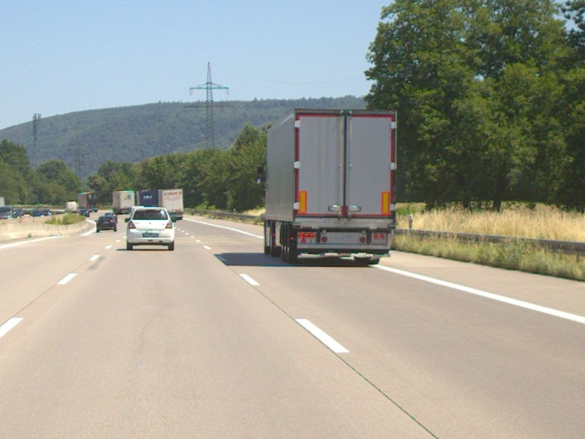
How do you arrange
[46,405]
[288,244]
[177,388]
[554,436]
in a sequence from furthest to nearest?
[288,244]
[177,388]
[46,405]
[554,436]

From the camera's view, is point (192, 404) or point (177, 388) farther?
point (177, 388)

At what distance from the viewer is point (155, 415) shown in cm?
1444

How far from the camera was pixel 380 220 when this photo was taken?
49816 millimetres

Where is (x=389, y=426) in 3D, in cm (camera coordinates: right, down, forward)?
(66, 141, 1379)

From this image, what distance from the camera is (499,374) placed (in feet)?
59.4

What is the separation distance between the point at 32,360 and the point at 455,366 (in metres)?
4.04

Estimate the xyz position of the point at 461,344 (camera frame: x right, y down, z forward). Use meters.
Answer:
(1.83, 1.34, 21.89)

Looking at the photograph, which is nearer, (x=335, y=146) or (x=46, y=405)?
(x=46, y=405)

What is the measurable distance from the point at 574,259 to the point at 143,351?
1031 inches

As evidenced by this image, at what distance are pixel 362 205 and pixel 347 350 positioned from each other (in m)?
28.6

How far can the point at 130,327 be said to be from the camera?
24.7 meters

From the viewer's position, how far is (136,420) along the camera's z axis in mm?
14060

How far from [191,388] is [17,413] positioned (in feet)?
7.74

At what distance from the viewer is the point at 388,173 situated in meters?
49.8

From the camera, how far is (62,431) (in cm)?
1339

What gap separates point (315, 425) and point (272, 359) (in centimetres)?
593

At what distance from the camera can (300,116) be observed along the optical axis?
55.2 metres

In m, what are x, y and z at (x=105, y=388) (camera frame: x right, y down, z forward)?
(-1.53, 1.38, 16.34)

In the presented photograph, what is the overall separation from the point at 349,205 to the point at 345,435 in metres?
36.6

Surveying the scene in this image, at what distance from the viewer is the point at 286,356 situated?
65.7 ft

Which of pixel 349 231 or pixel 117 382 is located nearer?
pixel 117 382

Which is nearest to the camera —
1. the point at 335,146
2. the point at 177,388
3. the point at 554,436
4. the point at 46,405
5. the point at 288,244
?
the point at 554,436
